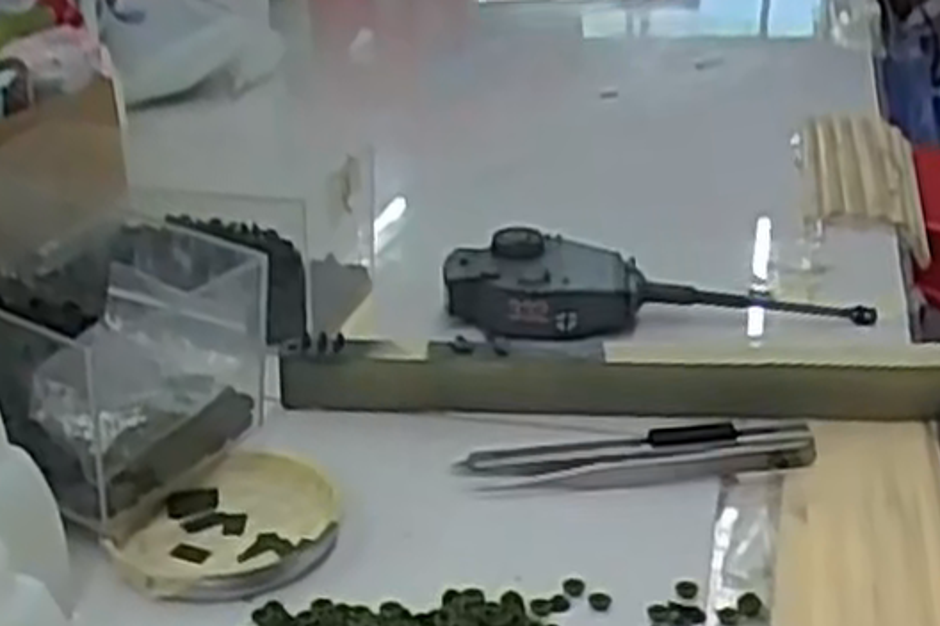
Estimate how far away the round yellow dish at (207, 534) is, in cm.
47.6
